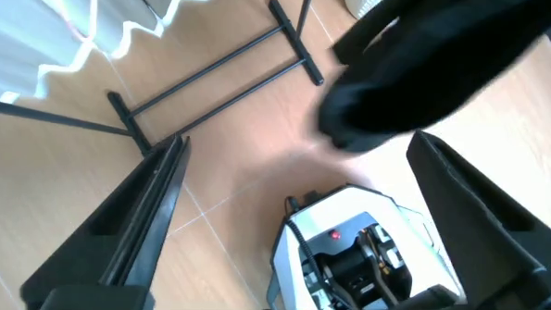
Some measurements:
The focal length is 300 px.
1. Estimate depth: point x=7, y=71.
Approx. 1.03 meters
2. Estimate depth: point x=151, y=42.
Approx. 1.22 meters
3. Estimate depth: point x=190, y=217.
Approx. 1.21 meters
4. Estimate depth: point x=7, y=201.
Approx. 1.18 meters
